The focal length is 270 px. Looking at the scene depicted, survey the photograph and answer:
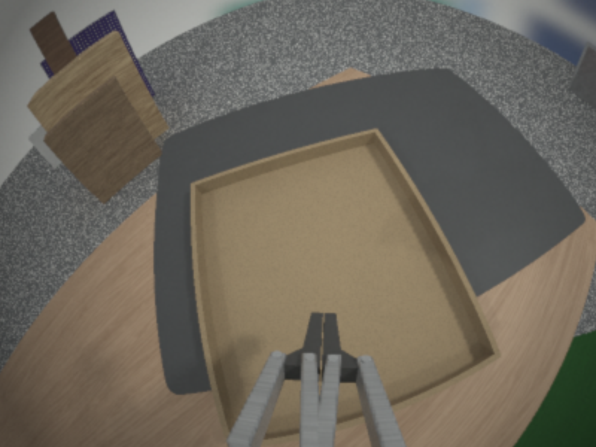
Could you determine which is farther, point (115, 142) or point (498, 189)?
point (115, 142)

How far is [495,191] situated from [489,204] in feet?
0.087

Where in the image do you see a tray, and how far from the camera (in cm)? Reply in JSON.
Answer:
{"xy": [330, 260], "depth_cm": 26.0}

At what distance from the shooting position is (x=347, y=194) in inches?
11.65

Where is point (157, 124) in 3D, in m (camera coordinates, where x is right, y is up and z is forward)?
(-0.996, 0.676, 1.600)

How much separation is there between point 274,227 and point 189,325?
0.462ft

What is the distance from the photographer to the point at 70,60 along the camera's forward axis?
1.032 metres

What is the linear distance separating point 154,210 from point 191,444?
0.296 metres

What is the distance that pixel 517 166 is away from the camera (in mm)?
280

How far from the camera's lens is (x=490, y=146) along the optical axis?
0.304 metres

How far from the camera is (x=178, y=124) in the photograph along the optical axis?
169.4cm

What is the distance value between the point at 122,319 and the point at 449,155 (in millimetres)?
468

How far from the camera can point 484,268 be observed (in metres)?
0.226

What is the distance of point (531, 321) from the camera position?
0.615 feet

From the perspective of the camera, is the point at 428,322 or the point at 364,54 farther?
the point at 364,54

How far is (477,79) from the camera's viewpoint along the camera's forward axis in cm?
152.7

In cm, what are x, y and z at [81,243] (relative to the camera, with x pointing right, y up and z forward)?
(-137.8, -13.3, 130.1)

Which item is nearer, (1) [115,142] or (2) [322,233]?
(2) [322,233]
